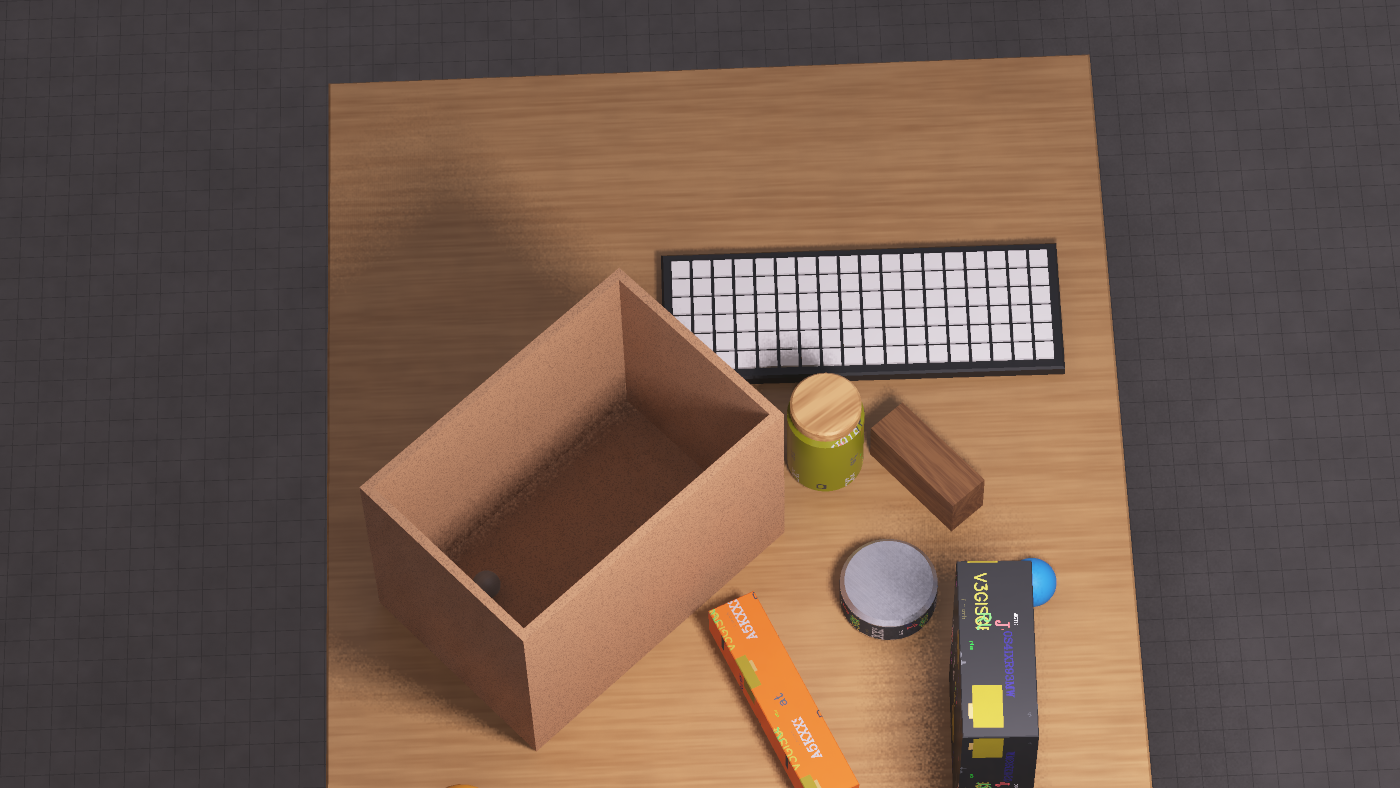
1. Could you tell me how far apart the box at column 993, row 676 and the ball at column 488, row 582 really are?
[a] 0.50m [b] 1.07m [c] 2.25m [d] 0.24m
a
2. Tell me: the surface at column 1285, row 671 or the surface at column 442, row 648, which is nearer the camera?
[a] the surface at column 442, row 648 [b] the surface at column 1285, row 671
a
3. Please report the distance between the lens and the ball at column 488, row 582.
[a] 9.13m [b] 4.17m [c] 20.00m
b
